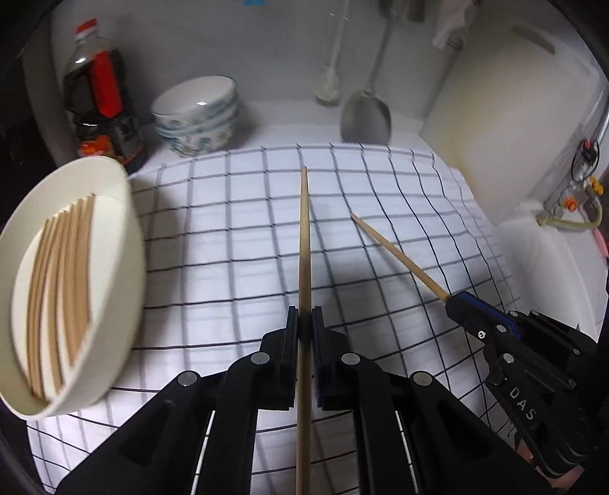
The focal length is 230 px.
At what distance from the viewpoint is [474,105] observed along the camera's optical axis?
0.914ft

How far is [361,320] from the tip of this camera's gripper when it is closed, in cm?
9.6

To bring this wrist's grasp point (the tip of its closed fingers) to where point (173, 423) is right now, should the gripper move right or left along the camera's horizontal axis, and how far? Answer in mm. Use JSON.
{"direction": "left", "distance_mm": 36}

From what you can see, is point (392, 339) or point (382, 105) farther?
point (382, 105)

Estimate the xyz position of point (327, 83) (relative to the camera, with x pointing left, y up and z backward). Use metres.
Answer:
(-0.038, 0.280, -0.309)

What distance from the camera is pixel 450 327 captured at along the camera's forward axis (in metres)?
0.213

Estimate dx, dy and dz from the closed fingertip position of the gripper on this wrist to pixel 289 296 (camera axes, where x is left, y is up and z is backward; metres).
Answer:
(0.013, -0.003, -0.079)

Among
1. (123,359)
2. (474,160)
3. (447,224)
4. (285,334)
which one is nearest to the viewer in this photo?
(285,334)

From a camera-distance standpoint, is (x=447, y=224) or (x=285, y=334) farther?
(x=447, y=224)

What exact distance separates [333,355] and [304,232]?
98mm

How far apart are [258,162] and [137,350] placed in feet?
0.820

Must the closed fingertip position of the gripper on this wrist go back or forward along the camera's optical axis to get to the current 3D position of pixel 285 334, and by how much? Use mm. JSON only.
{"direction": "back", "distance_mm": 37}

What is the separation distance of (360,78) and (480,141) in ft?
0.803

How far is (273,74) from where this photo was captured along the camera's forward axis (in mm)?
290

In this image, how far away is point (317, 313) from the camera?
0.378ft

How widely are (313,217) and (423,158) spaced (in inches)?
9.17

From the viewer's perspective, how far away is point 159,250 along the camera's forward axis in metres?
0.210

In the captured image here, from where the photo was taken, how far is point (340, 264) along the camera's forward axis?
0.768 feet

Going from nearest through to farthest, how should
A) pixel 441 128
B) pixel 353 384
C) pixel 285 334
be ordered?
pixel 353 384
pixel 285 334
pixel 441 128

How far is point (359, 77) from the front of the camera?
1.029ft

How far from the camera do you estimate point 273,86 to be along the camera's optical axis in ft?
1.014

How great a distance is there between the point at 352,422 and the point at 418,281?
16.3 centimetres

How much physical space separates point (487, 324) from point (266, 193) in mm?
252

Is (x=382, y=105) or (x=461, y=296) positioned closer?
(x=461, y=296)

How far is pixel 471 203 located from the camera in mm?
338

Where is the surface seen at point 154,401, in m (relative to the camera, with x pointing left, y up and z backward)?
(0.047, -0.046, -0.051)

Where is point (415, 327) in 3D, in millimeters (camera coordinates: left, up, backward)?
(-111, -73, -209)
